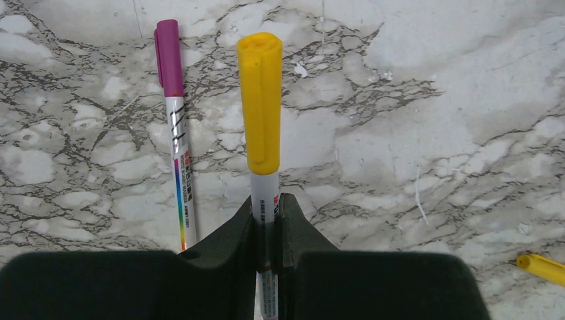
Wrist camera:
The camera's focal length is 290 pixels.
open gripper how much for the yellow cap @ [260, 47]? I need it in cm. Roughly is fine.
1 centimeter.
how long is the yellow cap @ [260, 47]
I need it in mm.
42 millimeters.
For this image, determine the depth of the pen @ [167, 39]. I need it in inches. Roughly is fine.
6 inches.
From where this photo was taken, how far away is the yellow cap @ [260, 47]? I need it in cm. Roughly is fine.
7 centimeters.
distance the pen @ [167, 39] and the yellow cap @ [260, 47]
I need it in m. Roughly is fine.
0.11 meters.
